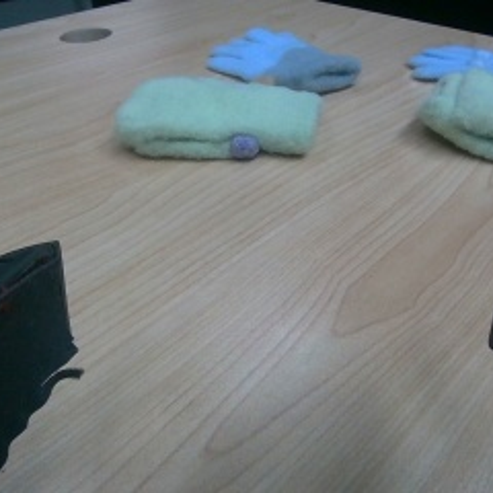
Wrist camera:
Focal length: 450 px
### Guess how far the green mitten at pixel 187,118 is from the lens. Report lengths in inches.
9.5

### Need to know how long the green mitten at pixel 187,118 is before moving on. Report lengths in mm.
108

